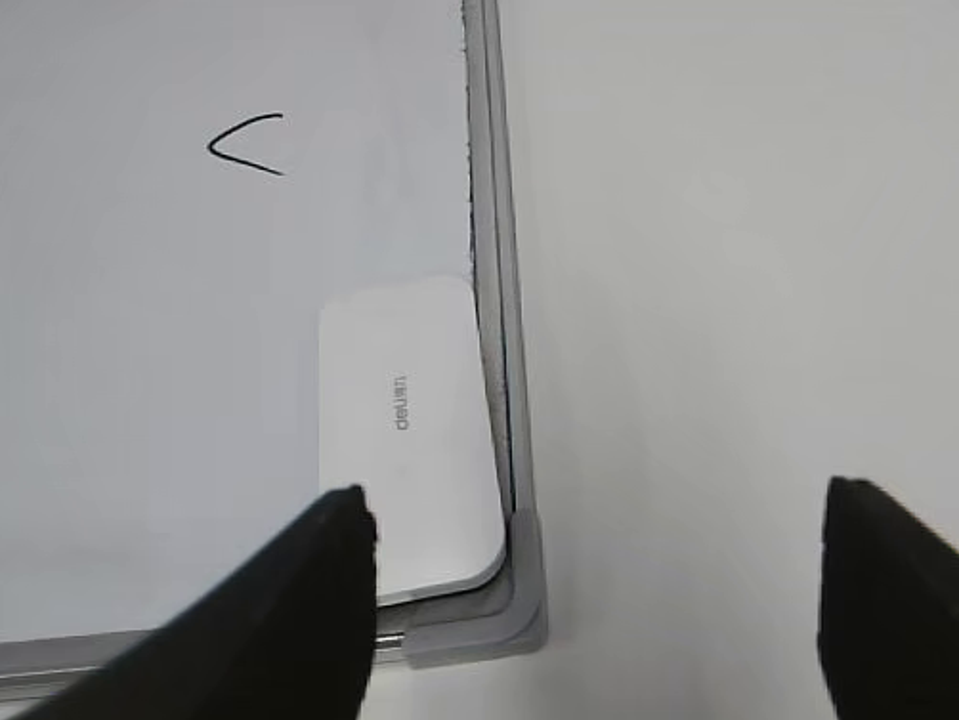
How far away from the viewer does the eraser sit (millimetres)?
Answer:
347 mm.
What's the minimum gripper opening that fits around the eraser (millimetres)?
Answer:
62 mm.
